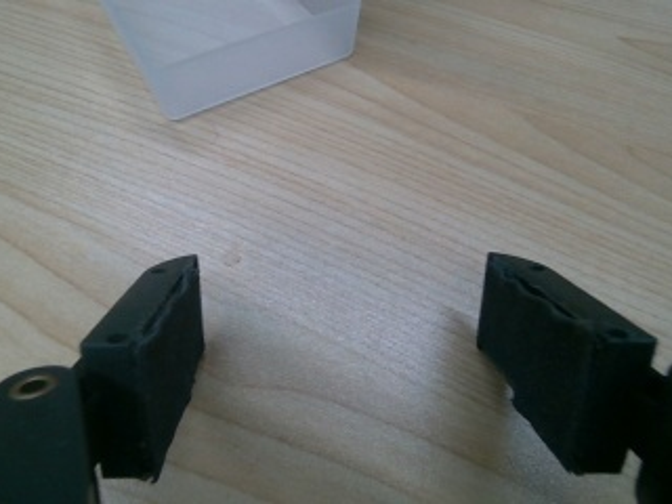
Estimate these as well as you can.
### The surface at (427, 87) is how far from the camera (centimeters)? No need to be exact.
Somewhere near 16 centimeters.

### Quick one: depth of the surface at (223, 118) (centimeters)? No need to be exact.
Depth: 14 centimeters.

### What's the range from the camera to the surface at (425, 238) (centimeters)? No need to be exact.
It's roughly 12 centimeters from the lens.

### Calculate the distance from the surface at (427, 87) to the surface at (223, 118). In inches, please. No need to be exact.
Around 3 inches.

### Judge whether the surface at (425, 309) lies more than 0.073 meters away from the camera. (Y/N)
Y

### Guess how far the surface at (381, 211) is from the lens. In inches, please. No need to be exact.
About 5 inches from the camera.

